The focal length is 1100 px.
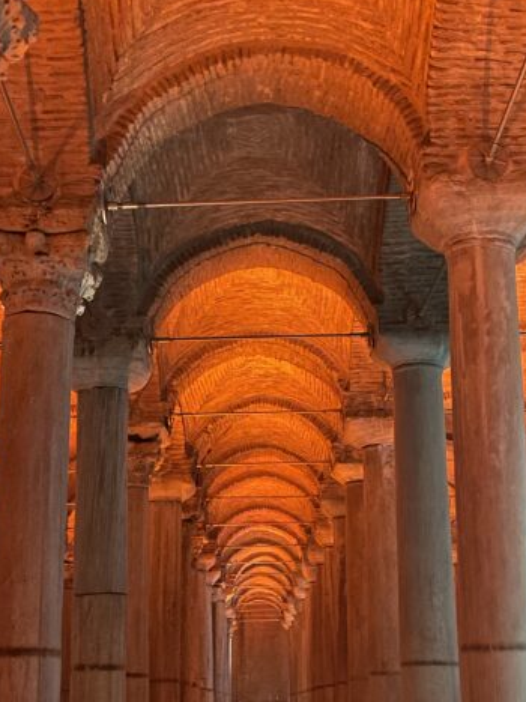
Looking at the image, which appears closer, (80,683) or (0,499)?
(0,499)

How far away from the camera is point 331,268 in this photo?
1232 centimetres

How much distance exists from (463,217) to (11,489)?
368cm

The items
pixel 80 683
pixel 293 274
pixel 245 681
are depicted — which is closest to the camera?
pixel 80 683

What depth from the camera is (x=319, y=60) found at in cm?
928

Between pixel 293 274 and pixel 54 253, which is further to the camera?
pixel 293 274

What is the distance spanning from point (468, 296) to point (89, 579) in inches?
173

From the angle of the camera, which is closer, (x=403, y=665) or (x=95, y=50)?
(x=95, y=50)

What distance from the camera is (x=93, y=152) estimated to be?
27.7 feet

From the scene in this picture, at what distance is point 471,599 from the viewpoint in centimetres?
718

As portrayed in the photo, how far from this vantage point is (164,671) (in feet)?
50.5

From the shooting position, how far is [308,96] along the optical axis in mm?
9719

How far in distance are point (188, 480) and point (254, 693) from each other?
109ft

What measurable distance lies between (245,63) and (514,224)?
281 centimetres

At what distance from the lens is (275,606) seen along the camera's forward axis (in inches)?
1943

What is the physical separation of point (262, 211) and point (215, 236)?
0.63 metres

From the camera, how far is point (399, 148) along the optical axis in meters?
8.86

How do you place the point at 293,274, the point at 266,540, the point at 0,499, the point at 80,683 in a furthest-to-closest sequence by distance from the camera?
the point at 266,540 → the point at 293,274 → the point at 80,683 → the point at 0,499

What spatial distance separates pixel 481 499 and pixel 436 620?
2715mm

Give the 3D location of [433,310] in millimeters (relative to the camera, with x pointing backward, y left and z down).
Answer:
(-10868, -1679, -393)

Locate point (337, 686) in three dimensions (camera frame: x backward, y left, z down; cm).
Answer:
(-2048, -140, 633)

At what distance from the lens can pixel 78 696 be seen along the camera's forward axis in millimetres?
9621

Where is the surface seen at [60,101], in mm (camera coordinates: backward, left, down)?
(-8112, 1462, -1798)
